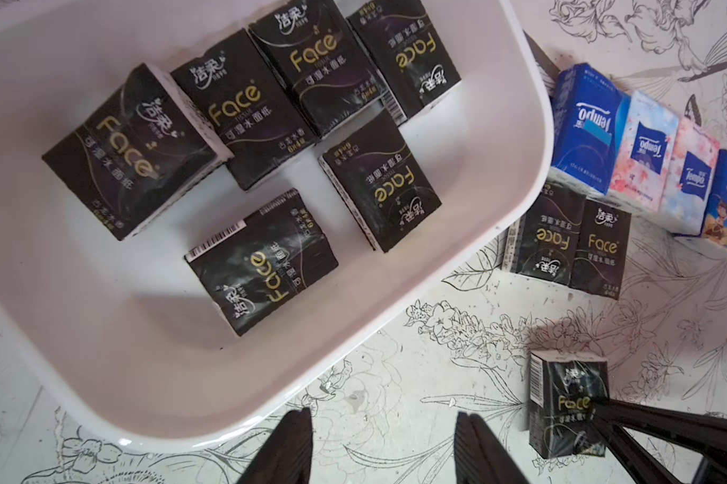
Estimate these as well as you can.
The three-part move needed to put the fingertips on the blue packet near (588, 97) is 5.4 inches to the right, 2.1 inches up and 7.5 inches forward.
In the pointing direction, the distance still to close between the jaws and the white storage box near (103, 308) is 2.8 inches.
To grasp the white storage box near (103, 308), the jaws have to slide left.
